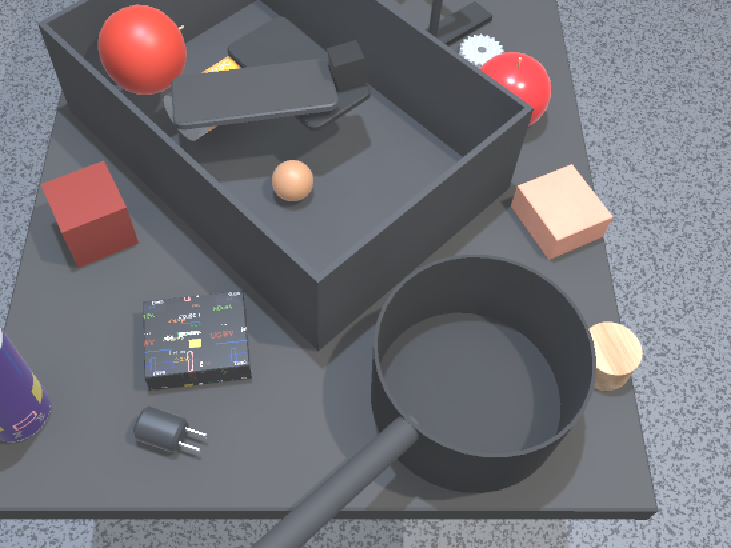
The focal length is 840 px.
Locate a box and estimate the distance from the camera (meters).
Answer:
(560, 211), 0.790 meters

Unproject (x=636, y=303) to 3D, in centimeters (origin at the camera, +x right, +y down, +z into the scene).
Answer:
(51.2, 5.5, 160.1)

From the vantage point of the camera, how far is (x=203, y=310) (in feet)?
2.392

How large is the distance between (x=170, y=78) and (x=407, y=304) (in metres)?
0.315

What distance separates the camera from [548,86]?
0.843 metres

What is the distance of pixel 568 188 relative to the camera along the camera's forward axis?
2.638 feet

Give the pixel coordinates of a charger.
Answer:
[163,430]

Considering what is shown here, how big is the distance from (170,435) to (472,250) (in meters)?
0.326

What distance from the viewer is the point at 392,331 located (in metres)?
0.726

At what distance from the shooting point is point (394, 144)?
0.863 meters

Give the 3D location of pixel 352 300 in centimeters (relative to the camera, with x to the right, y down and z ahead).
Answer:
(-1.1, 2.3, 72.4)

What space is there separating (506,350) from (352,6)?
0.373 metres

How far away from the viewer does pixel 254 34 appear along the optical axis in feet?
2.791

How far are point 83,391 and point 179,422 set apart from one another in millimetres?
98

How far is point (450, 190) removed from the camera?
721mm

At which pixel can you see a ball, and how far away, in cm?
(292, 180), 79.0 cm

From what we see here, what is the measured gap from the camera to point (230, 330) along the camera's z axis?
720mm
